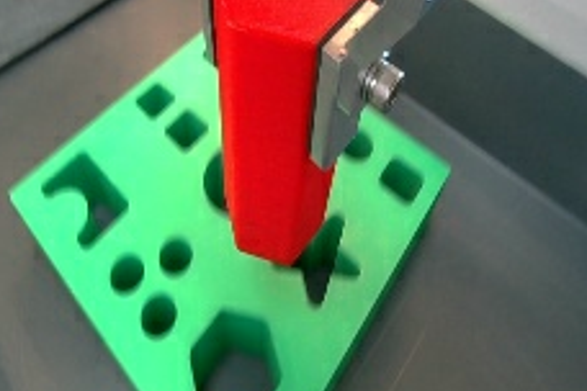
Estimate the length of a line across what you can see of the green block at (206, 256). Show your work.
Real size: about 23.9 cm
Opposite edges: (45, 164), (354, 340)
Apparent size = sqrt((354 - 45)^2 + (340 - 164)^2) = 356 px
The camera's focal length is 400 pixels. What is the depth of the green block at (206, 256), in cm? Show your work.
Depth = focal length * real size / apparent size = 400 * 23.9 / 356 = 26.9 cm
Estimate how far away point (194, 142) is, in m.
0.346
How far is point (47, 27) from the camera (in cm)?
44.9
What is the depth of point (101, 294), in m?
0.250
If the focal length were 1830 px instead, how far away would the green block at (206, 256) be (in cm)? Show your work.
Depth = focal length * real size / apparent size = 1830 * 23.9 / 356 = 122.9 cm
